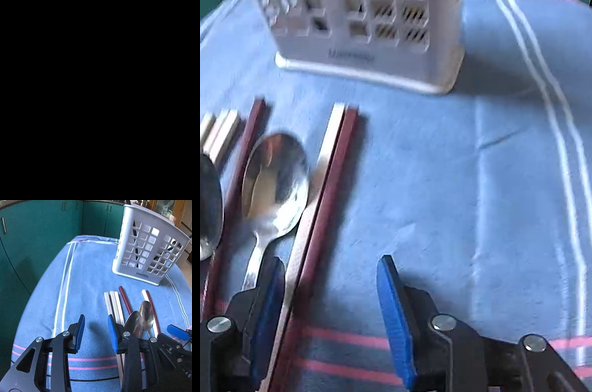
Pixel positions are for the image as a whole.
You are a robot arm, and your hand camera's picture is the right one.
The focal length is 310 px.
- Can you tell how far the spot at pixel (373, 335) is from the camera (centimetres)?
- 12.0 cm
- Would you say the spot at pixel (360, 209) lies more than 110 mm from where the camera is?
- yes
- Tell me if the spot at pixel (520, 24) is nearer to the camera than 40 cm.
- yes
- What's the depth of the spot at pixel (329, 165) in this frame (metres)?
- 0.161 m
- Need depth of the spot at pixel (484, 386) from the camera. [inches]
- 2.3 in
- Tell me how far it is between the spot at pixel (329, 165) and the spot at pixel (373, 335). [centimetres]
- 8.9 cm
